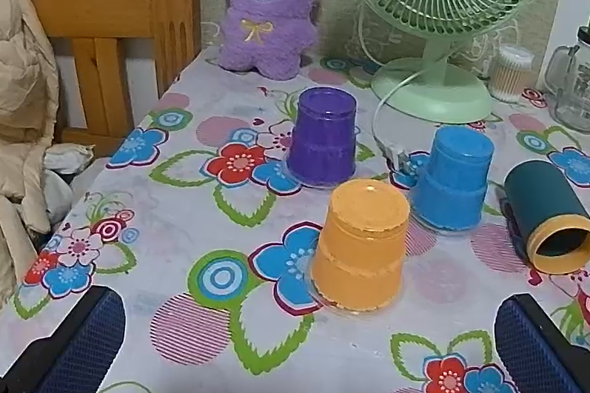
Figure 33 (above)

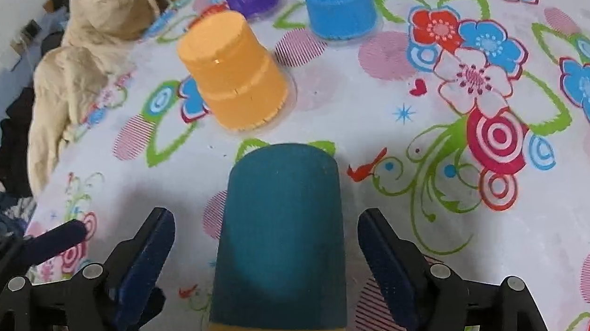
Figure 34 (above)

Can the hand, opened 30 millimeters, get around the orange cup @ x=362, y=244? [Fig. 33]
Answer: Nope.
